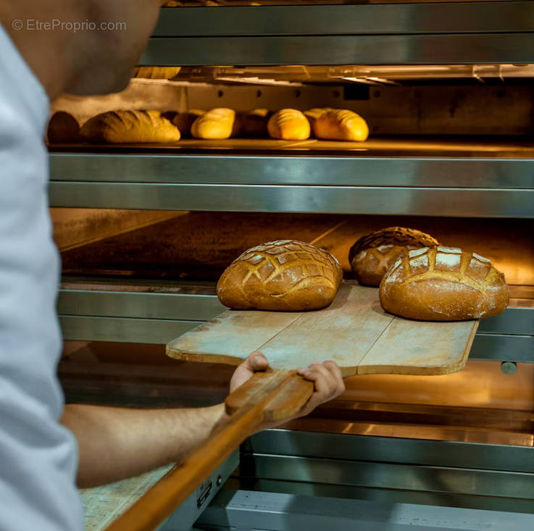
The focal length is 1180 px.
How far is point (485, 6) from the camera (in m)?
2.063
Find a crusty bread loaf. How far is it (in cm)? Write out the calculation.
Pixel: (443, 286)
Edges: (380, 285), (506, 287)
Apparent size = sqrt((506 - 380)**2 + (287 - 285)**2) = 126 px
True size ~ 22.0 cm
Distance = focal length * true size / apparent size = 1180 * 22.0 / 126 = 206.0 cm
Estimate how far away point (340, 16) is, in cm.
211.3
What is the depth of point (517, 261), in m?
2.515
